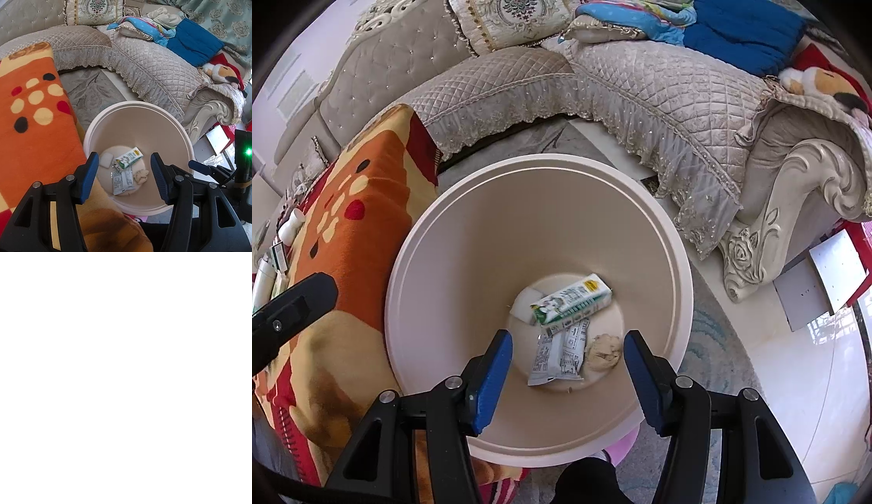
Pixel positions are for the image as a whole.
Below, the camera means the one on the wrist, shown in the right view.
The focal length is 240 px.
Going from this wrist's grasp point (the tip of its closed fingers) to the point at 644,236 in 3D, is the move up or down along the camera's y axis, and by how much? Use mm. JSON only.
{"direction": "up", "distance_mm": 70}

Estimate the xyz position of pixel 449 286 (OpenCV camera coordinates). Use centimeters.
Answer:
(-13.8, 1.2, 26.6)

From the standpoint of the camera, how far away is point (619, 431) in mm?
120

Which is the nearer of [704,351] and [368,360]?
[368,360]

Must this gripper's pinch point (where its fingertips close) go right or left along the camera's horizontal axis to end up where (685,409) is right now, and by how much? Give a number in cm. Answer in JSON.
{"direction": "right", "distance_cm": 3.7}

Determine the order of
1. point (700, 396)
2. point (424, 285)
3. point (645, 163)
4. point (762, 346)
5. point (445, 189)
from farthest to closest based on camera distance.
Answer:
point (445, 189) → point (645, 163) → point (762, 346) → point (424, 285) → point (700, 396)

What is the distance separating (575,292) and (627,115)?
0.555 m

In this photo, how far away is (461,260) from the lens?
27.2cm

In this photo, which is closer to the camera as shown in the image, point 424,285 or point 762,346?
point 424,285

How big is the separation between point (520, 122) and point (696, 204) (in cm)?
85.1

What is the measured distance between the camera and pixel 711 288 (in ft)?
1.665

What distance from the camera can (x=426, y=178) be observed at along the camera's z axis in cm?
36.8

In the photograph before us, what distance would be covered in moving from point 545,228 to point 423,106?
0.903 m

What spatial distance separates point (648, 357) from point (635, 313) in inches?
9.39

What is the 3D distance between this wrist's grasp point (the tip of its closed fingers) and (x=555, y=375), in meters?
0.243

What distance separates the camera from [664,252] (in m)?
0.165

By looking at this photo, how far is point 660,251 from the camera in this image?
175mm

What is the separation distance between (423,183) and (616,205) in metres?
0.326

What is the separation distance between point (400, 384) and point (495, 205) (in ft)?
0.666

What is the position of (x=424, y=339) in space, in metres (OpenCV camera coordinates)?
(-0.143, 0.066, 0.209)

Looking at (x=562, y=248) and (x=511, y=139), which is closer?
(x=562, y=248)

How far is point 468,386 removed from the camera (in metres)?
0.073

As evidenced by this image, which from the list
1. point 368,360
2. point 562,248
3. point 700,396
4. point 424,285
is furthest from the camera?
point 562,248

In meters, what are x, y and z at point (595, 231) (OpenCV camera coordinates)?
(0.037, -0.051, 0.275)

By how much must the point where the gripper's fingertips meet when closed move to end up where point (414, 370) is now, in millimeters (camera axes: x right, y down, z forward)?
(-135, 48, 42)

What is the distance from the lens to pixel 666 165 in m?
0.492

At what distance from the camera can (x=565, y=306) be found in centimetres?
35.0
